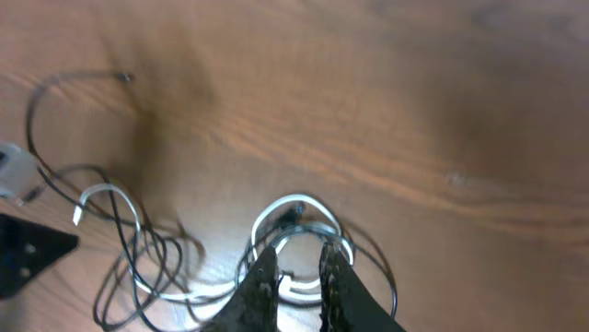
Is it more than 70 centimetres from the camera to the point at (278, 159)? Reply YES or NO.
NO
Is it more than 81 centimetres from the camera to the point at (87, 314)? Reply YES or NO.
NO
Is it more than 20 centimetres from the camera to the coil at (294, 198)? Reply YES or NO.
YES
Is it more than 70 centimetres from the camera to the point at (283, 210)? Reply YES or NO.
NO
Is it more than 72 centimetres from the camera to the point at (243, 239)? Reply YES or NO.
NO
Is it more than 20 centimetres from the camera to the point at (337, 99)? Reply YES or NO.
YES
